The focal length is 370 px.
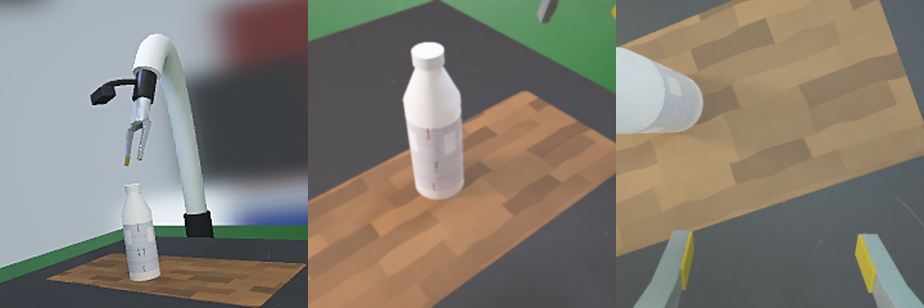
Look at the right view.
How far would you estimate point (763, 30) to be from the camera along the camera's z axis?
0.353 m

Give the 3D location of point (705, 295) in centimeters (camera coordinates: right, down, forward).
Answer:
(-6.5, 14.1, 37.6)

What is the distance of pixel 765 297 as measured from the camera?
371 millimetres

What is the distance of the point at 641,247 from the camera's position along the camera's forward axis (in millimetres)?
377

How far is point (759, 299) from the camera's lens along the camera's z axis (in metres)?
0.371

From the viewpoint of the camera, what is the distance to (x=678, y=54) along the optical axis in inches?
14.21

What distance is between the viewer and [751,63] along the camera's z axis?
35.6 centimetres

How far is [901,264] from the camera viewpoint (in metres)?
0.358

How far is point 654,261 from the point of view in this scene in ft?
1.240

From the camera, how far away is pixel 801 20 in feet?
1.146
